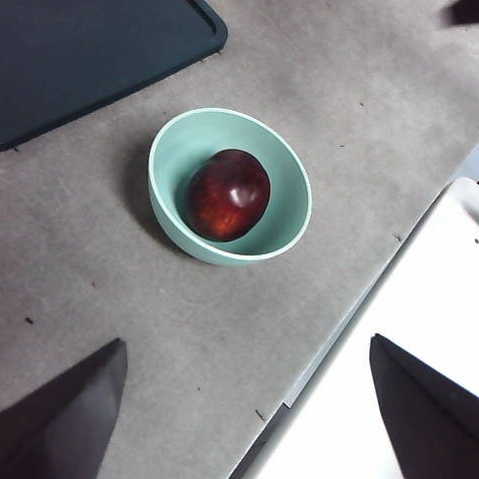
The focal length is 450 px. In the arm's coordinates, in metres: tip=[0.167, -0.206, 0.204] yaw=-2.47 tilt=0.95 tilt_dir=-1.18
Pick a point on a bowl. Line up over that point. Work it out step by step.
Bowl: at (293, 180)
Spot straight below the gripper: (143, 438)
Gap right in the image ≈ 0.084 m
Gap up in the image ≈ 0.178 m
Image right, in the arm's axes = (cos(yaw), sin(yaw)) = (cos(-2.47), sin(-2.47)) = (-0.783, -0.622)
Image up, in the arm's axes = (-sin(yaw), cos(yaw)) = (0.622, -0.783)
Move = gap right × image right + gap up × image up = 0.084 × (-0.783, -0.622) + 0.178 × (0.622, -0.783) = (0.045, -0.192) m
Goal = tip + move = (0.167, -0.206) + (0.045, -0.192) = (0.212, -0.398) m
Distance to move = √(0.045² + (-0.192)²) = 0.197 m
Lined up already (within 0.02 m)? 0.197 ≥ 0.02, so no
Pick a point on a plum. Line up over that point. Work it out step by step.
Plum: at (227, 195)
Spot straight below the gripper: (143, 438)
Gap right in the image ≈ 0.030 m
Gap up in the image ≈ 0.146 m
Image right, in the arm's axes = (cos(yaw), sin(yaw)) = (cos(-2.47), sin(-2.47)) = (-0.783, -0.622)
Image up, in the arm's axes = (-sin(yaw), cos(yaw)) = (0.622, -0.783)
Move = gap right × image right + gap up × image up = 0.030 × (-0.783, -0.622) + 0.146 × (0.622, -0.783) = (0.067, -0.133) m
Goal = tip + move = (0.167, -0.206) + (0.067, -0.133) = (0.234, -0.339) m
Distance to move = √(0.067² + (-0.133)²) = 0.149 m
Lined up already (within 0.02 m)? 0.149 ≥ 0.02, so no
